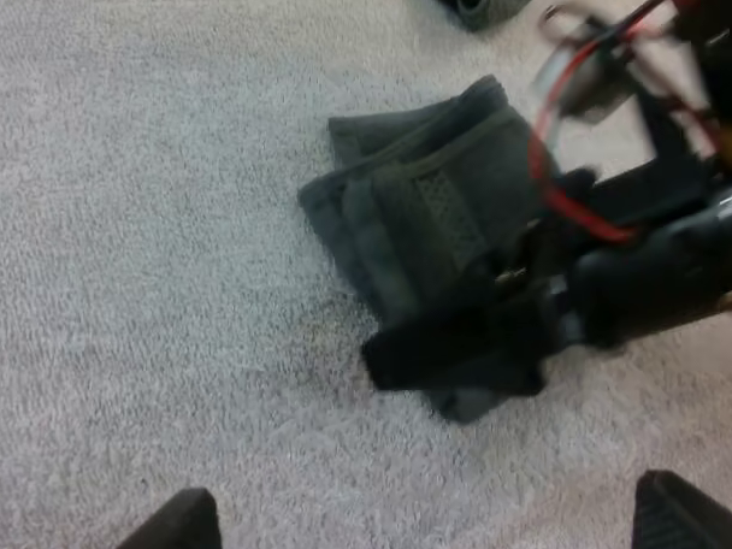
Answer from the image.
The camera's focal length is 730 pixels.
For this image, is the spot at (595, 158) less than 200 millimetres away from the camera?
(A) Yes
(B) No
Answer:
(B) No
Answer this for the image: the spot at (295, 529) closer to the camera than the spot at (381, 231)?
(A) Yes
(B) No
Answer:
(A) Yes
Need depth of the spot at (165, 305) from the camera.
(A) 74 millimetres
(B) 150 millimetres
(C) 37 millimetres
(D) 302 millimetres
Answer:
(D) 302 millimetres
